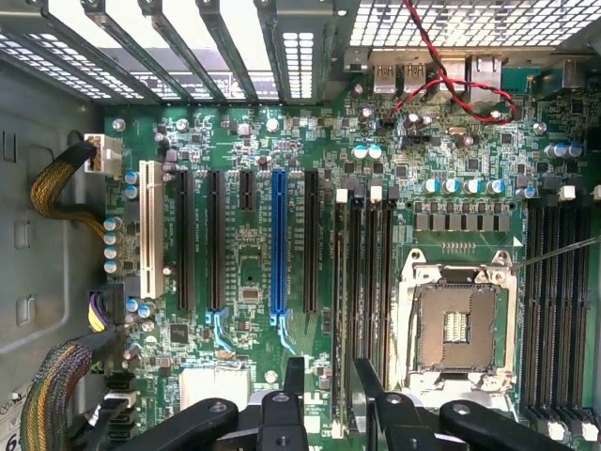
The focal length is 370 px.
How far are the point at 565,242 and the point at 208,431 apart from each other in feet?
0.799

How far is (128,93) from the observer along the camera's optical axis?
0.219 metres

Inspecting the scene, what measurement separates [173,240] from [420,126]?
0.176 meters

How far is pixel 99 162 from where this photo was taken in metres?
0.217

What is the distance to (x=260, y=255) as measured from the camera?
0.245 m

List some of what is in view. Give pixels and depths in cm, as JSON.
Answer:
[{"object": "CPU socket", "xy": [455, 323], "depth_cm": 24.3}]

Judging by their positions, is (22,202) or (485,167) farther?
(485,167)

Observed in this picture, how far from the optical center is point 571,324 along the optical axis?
0.787ft

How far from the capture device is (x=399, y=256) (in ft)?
0.795

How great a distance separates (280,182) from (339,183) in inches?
1.52

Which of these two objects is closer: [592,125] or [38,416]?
[38,416]

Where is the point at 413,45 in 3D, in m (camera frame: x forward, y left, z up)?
(0.200, -0.062, 0.100)

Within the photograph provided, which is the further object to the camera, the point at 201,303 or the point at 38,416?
the point at 201,303

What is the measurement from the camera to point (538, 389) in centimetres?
24.2

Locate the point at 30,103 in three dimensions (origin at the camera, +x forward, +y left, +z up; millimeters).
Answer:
(189, 139, 65)

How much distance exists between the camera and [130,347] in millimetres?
244

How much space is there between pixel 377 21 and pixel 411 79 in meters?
0.058

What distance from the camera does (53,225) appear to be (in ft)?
0.676
